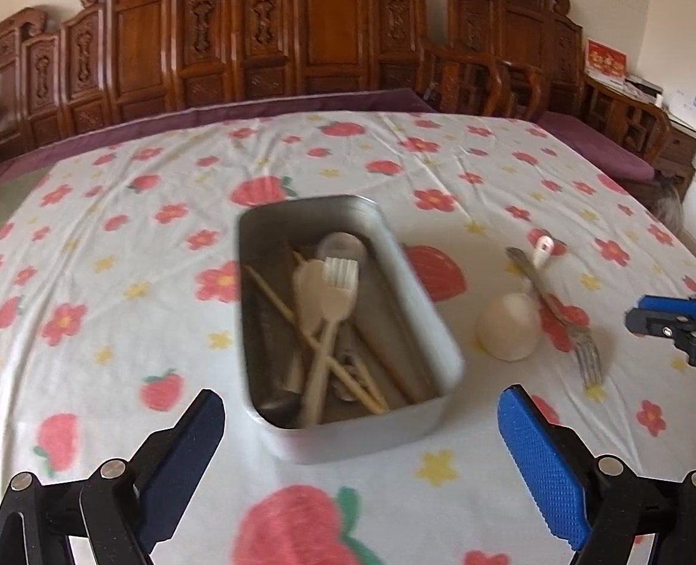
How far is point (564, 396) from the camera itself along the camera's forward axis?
0.778ft

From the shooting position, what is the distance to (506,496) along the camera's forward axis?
18.5cm

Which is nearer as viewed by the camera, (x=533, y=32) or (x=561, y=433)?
(x=561, y=433)

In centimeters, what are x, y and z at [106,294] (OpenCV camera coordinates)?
(-23.5, 1.0, 30.2)

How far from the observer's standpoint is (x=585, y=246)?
0.38 meters

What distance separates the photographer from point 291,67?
113.0 cm

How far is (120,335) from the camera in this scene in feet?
0.88

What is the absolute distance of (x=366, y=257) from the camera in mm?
340

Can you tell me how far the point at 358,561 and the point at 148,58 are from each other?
146.8cm

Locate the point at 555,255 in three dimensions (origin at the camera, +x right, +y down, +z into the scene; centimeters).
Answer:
(23.3, -3.2, 36.5)

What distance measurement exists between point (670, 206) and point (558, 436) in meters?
1.99

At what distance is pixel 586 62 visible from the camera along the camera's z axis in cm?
123.9

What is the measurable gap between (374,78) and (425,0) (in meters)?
0.39

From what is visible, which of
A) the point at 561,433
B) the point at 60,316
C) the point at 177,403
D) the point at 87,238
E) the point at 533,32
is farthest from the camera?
the point at 533,32

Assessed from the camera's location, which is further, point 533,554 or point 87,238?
point 87,238

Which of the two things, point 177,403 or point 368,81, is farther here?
point 368,81

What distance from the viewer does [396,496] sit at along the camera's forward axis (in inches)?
7.46

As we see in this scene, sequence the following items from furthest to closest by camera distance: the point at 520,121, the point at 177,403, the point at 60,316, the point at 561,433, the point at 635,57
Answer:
the point at 635,57
the point at 520,121
the point at 60,316
the point at 177,403
the point at 561,433

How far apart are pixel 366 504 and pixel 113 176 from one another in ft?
1.89

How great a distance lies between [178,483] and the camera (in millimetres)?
78

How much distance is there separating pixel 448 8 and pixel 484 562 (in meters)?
1.59

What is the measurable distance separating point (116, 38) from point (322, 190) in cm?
123.4

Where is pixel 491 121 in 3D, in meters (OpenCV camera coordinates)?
(0.317, -0.361, 0.719)
